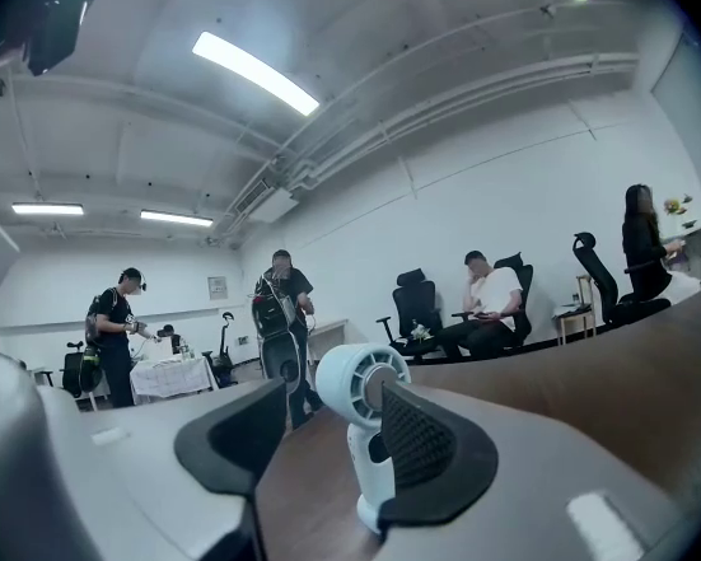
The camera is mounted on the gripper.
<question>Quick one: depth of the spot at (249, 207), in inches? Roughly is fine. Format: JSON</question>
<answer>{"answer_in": 115}</answer>
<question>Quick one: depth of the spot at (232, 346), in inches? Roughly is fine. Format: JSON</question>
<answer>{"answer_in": 154}</answer>
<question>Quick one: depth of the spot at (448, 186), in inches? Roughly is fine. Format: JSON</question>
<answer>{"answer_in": 80}</answer>
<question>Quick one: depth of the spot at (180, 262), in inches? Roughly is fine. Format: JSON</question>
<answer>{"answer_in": 129}</answer>
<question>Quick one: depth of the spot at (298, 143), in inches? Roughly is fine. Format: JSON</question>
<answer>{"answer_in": 99}</answer>
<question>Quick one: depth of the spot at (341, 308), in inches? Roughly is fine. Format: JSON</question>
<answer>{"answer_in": 114}</answer>
